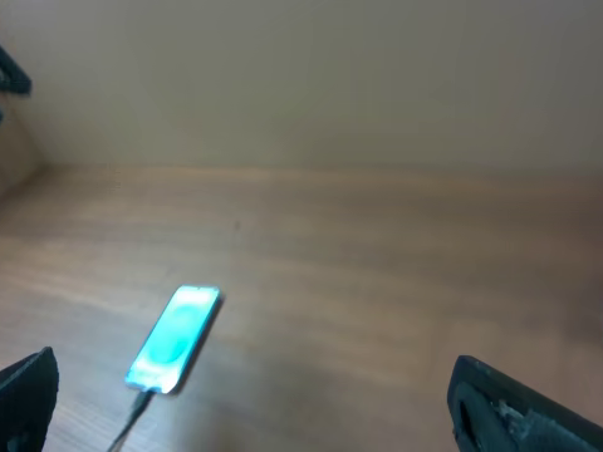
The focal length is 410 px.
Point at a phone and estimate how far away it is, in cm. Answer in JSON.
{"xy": [158, 372], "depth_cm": 46.6}
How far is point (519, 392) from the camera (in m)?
0.073
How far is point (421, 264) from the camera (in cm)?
51.1
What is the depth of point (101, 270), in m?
0.650
